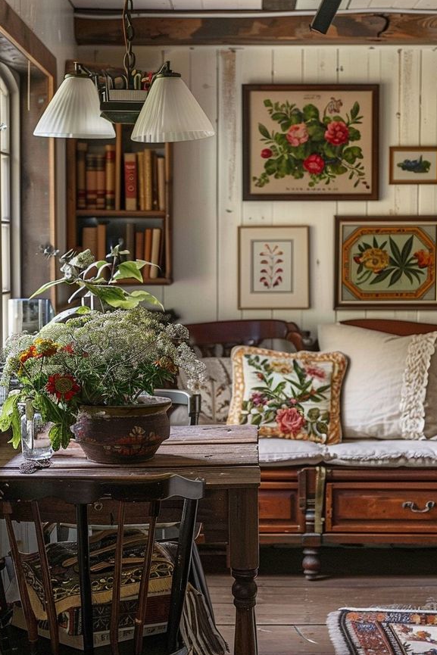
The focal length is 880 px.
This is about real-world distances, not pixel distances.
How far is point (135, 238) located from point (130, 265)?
1750 millimetres

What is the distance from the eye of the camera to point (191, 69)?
15.1 feet

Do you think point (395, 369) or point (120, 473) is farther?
point (395, 369)

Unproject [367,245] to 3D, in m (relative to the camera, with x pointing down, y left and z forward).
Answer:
(-0.44, -0.80, 4.65)

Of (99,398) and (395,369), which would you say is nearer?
(99,398)

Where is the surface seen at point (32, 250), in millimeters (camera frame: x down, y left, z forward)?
(-336, 806, 3819)

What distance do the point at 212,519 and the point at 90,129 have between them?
1307 millimetres

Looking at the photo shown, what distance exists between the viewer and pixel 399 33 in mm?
4405

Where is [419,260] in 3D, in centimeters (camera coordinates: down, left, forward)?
(-36, -107, 464)

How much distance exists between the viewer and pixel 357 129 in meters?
4.58

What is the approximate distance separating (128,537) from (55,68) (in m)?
2.32

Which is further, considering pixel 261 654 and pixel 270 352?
pixel 270 352

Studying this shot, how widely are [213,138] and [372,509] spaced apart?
2076 millimetres

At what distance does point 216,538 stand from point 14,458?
66 cm

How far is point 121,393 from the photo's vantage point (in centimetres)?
247

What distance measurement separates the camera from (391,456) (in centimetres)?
388

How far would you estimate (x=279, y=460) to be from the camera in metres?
3.89

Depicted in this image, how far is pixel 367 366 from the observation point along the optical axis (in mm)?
4219

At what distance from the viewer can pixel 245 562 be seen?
233cm

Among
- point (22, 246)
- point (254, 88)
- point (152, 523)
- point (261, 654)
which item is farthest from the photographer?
point (254, 88)

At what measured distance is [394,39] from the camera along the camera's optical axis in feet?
14.5

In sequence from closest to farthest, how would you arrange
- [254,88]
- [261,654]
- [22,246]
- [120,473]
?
[120,473] < [261,654] < [22,246] < [254,88]

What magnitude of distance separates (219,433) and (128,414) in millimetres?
585
